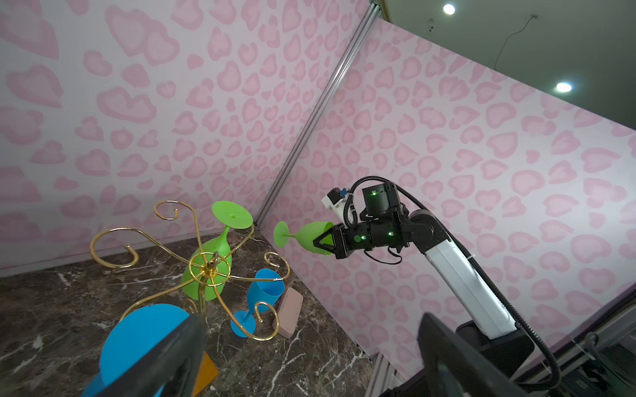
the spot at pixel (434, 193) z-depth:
754 mm
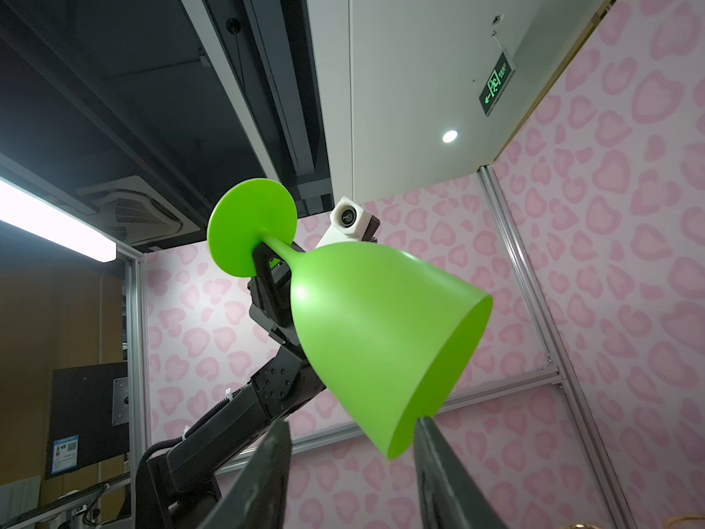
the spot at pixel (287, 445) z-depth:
84 mm
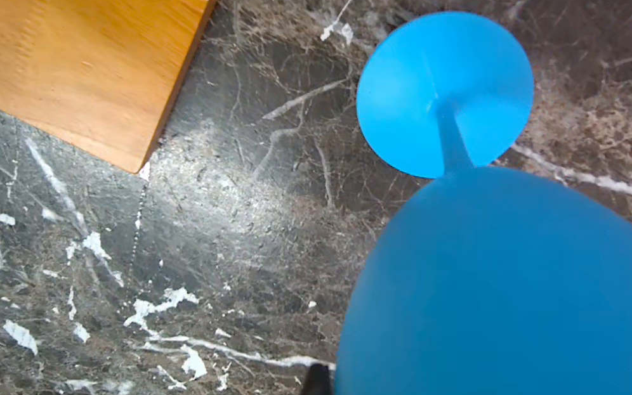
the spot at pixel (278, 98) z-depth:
205 mm
